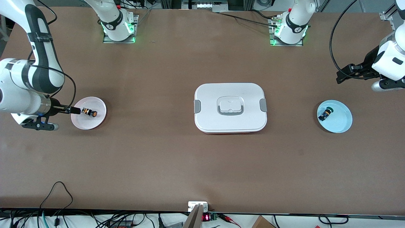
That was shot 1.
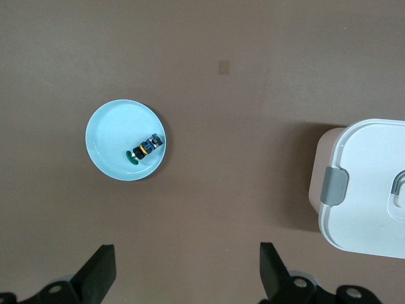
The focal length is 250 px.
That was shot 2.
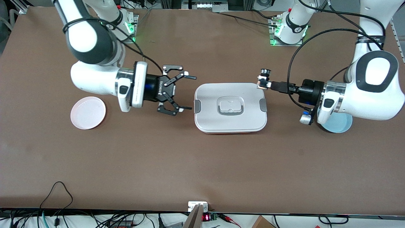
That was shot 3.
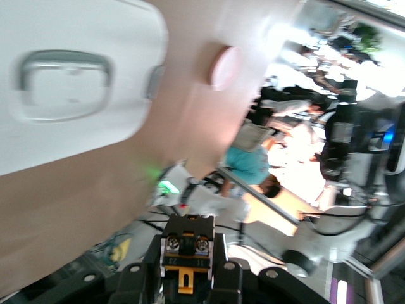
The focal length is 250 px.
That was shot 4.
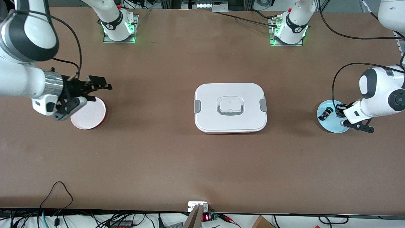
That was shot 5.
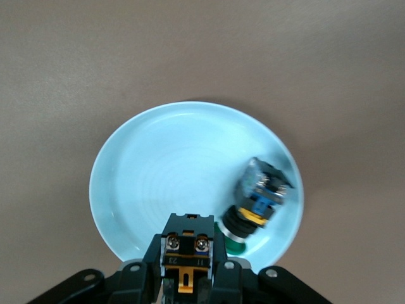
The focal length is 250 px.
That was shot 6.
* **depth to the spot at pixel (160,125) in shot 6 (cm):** 20.8
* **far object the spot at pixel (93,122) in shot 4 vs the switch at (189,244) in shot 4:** spot at pixel (93,122) in shot 4
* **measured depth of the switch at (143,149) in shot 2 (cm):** 53.3
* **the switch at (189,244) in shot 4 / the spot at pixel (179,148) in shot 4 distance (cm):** 95.8
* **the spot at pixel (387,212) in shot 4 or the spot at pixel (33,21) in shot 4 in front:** spot at pixel (33,21) in shot 4
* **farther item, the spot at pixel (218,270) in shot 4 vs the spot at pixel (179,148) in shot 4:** spot at pixel (179,148) in shot 4
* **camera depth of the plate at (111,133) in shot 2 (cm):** 56.7
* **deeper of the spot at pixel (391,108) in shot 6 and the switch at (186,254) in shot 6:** spot at pixel (391,108) in shot 6
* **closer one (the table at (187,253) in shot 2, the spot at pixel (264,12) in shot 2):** spot at pixel (264,12) in shot 2
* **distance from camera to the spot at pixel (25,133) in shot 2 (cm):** 58.0
